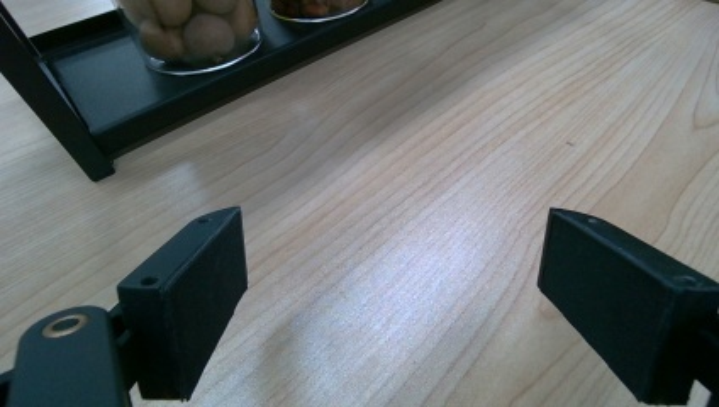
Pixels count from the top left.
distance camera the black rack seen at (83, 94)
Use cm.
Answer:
24 centimetres.
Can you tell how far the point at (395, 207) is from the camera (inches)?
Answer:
7 inches.
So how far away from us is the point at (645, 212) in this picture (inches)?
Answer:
7 inches.
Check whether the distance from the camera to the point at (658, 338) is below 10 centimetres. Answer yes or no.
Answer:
Yes.
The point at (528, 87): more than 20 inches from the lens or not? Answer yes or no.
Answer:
No.
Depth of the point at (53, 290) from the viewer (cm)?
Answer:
15 centimetres.
